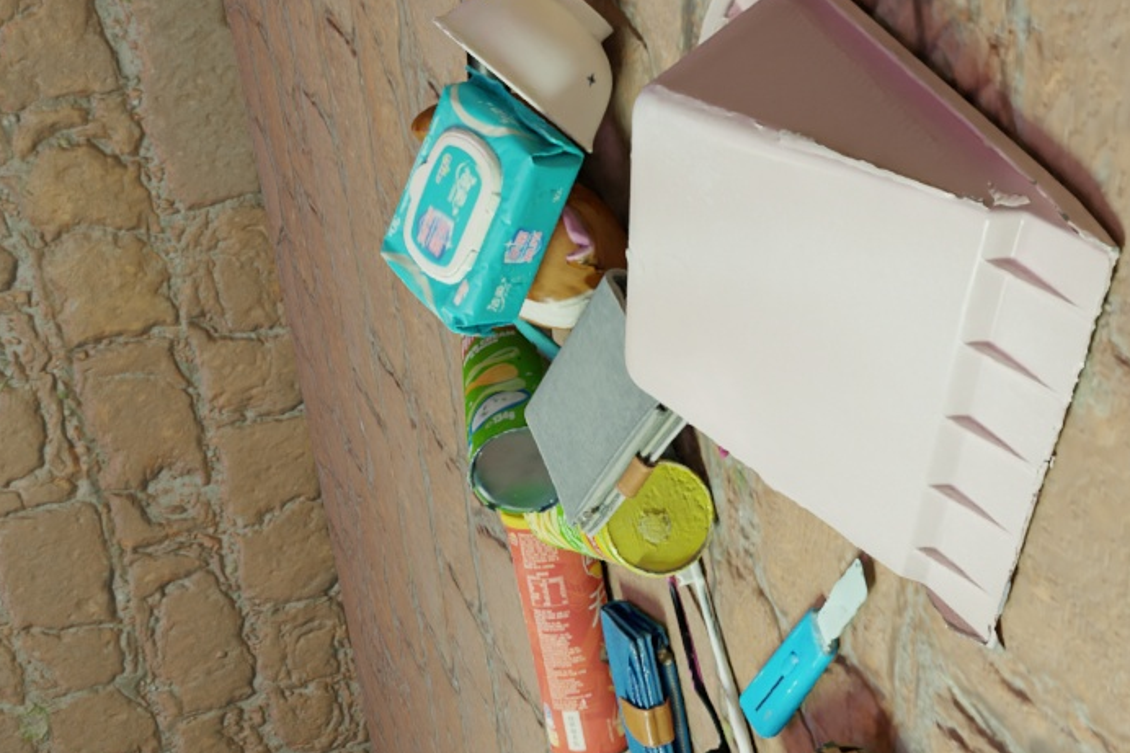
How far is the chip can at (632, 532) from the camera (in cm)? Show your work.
Edges: (539, 540), (700, 476)
Physical size across the line of sight ≈ 11.6 cm
Size in pixels = sqrt((700 - 539)^2 + (540 - 476)^2) = 173 px
Focal length ≈ 1500 px
Depth = focal length * physical size / size in pixels = 1500 * 11.6 / 173 = 100.6 cm
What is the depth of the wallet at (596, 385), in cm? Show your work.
Edges: (621, 271), (586, 531)
Physical size across the line of sight ≈ 15.1 cm
Size in pixels = sqrt((621 - 586)^2 + (531 - 271)^2) = 262 px
Depth = focal length * physical size / size in pixels = 1500 * 15.1 / 262 = 86.5 cm
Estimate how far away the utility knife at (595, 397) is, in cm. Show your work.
Edges: (581, 316), (658, 460)
Physical size across the line of sight ≈ 10.5 cm
Size in pixels = sqrt((658 - 581)^2 + (460 - 316)^2) = 163 px
Depth = focal length * physical size / size in pixels = 1500 * 10.5 / 163 = 96.6 cm
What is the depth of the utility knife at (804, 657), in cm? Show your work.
Edges: (868, 576), (749, 725)
Physical size across the line of sight ≈ 10.3 cm
Size in pixels = sqrt((868 - 749)^2 + (725 - 576)^2) = 191 px
Depth = focal length * physical size / size in pixels = 1500 * 10.3 / 191 = 80.9 cm
